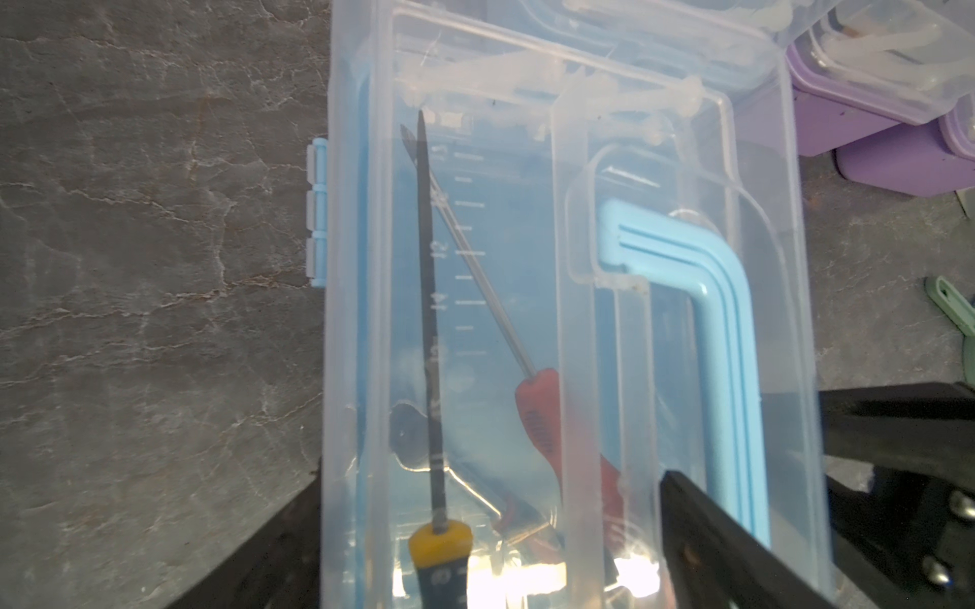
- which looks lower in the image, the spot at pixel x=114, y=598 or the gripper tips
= the spot at pixel x=114, y=598
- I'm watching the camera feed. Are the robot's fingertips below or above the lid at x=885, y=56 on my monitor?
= below
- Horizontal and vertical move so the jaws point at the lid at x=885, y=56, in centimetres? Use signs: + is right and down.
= [22.6, -11.7]
